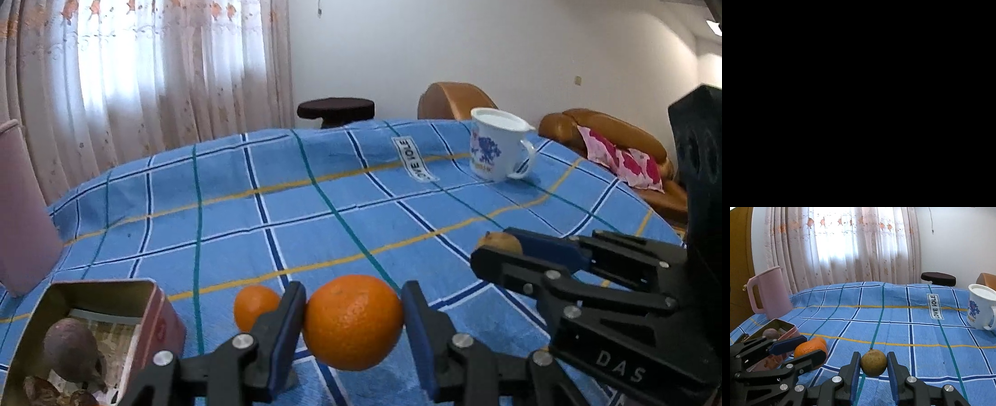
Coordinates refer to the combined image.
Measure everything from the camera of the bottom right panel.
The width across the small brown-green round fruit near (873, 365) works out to 2.6 cm.
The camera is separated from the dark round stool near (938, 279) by 162.5 cm.
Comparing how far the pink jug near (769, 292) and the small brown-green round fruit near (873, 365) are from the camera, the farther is the pink jug.
